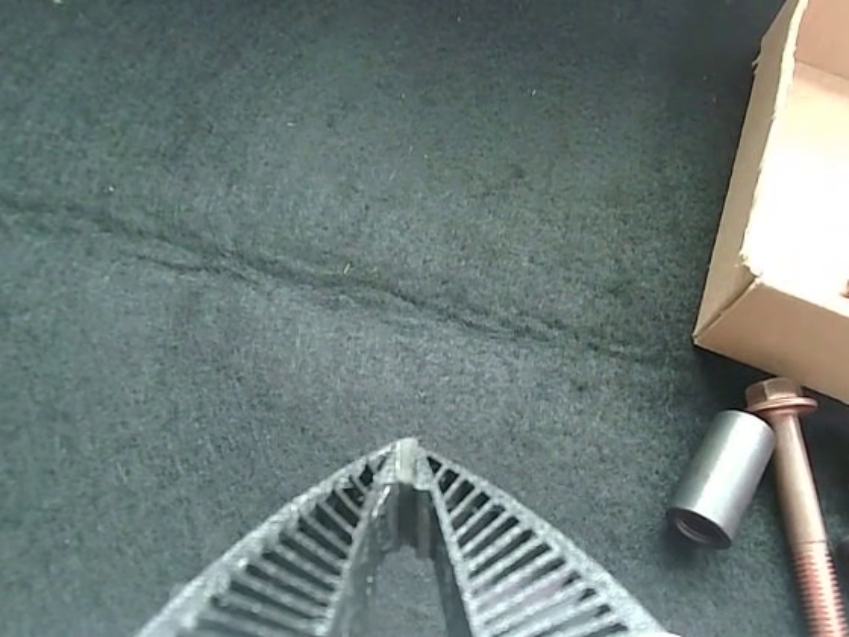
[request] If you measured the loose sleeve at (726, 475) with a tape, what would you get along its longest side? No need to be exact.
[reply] 4 cm
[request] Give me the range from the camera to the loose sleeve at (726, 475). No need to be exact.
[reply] 18 cm
